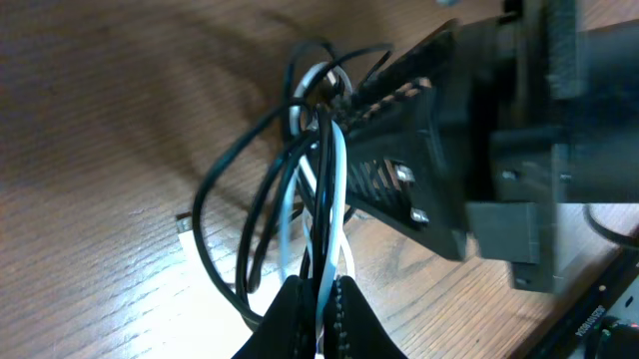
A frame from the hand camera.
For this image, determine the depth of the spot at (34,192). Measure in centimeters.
15.0 centimeters
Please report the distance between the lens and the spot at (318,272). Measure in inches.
3.3 inches
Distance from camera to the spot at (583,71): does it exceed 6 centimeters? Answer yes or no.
yes
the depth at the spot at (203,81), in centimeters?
17.8 centimeters
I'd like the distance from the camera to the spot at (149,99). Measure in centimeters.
16.8 centimeters
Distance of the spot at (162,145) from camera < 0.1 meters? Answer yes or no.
no
